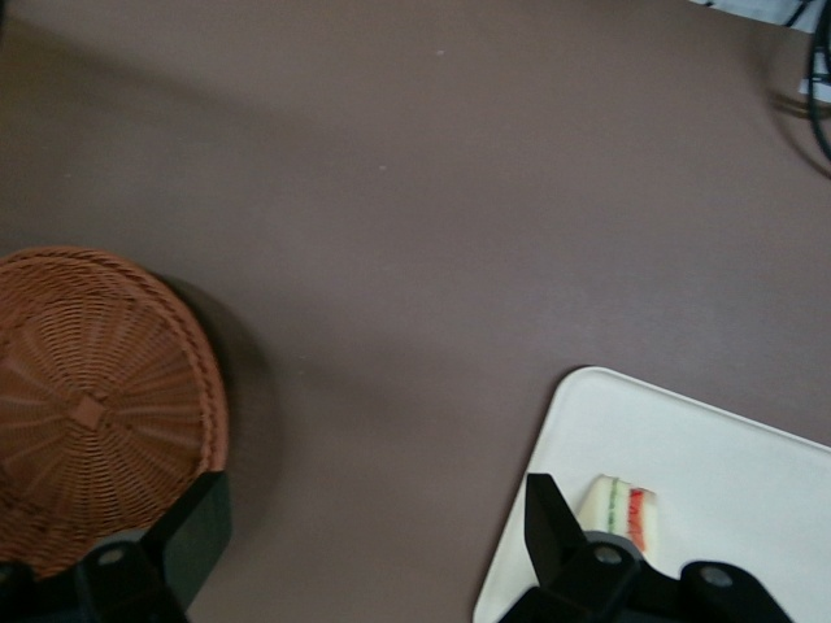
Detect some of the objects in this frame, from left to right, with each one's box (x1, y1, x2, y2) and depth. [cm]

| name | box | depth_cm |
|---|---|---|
| brown wicker basket | [0, 247, 227, 576] | 44.8 |
| white tray | [473, 367, 831, 623] | 41.9 |

